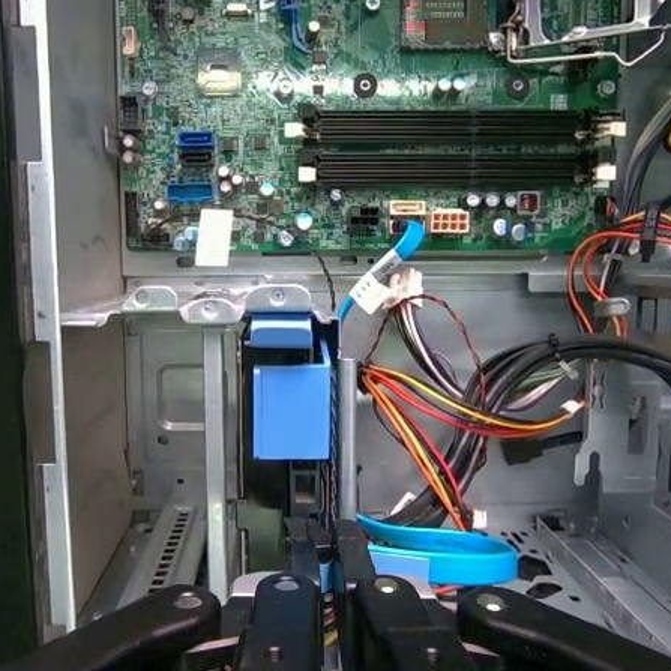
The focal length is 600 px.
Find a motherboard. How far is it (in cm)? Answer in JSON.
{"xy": [335, 96], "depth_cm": 28.7}
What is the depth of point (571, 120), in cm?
28.3
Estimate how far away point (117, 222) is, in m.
0.290
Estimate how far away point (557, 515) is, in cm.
32.5
